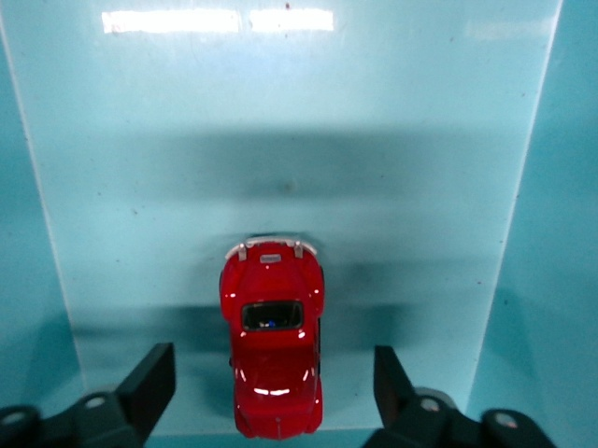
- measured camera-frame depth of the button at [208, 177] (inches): no button in this image
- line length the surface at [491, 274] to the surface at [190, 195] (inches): 6.1
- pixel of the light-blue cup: not in this picture
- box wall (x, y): [571, 281]
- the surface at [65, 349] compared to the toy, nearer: toy
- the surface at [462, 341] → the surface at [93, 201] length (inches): 7.8
